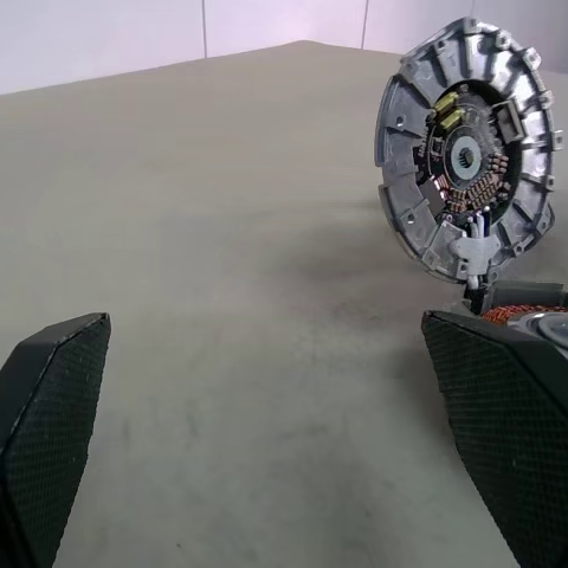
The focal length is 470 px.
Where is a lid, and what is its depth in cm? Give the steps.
Pixel: (468, 141)
Endpoints: (455, 280), (479, 22)
Size in pixels = sqrt((479 - 455)^2 + (280 - 22)^2) = 259 px
Real size ≈ 9.5 cm
Distance = focal length * real size / size in pixels = 470 * 9.5 / 259 = 17.2 cm
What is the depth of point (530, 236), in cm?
18.9
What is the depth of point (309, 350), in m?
0.193
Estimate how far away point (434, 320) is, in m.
0.098
